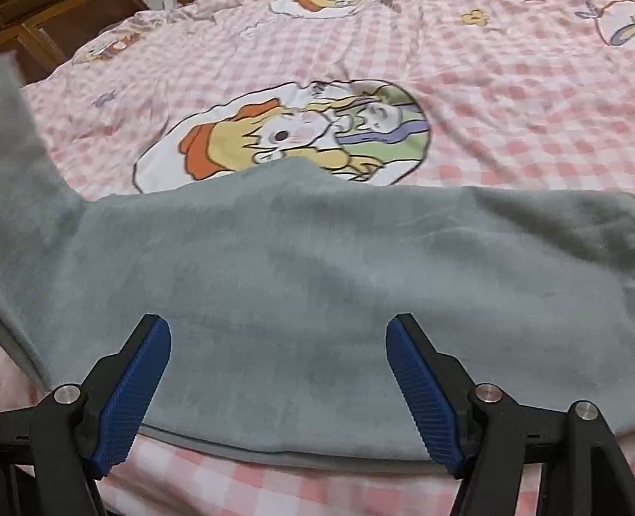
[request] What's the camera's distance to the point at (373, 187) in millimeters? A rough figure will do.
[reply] About 241 millimeters from the camera.
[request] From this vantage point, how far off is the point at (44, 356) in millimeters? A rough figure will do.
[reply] 205 millimeters.
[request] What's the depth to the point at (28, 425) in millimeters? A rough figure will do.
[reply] Approximately 59 millimeters.
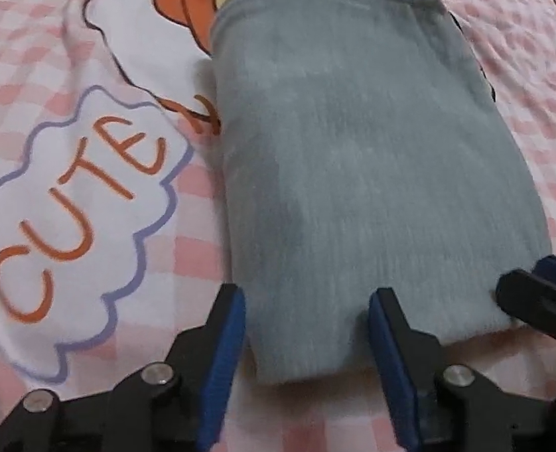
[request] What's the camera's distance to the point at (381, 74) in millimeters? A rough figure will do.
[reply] About 183 millimeters from the camera.
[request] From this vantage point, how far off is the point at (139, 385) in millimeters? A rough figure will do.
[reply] 77 millimeters.
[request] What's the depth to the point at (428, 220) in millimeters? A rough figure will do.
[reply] Approximately 149 millimeters.
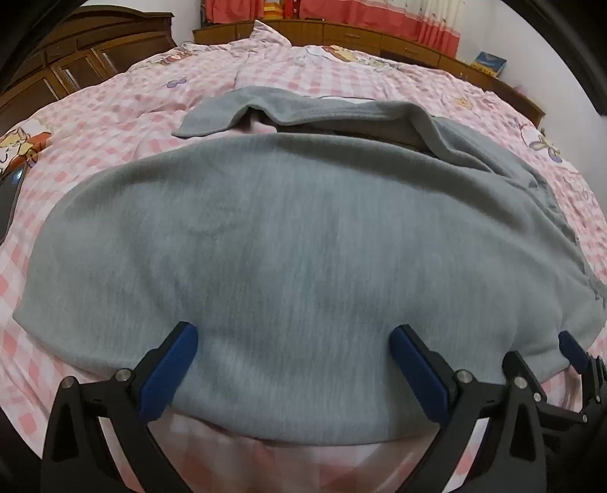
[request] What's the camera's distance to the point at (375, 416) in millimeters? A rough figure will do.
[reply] About 75 millimeters from the camera.
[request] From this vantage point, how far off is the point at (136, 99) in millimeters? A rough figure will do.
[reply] 276 millimeters.
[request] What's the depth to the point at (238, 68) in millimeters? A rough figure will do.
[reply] Approximately 342 millimeters.
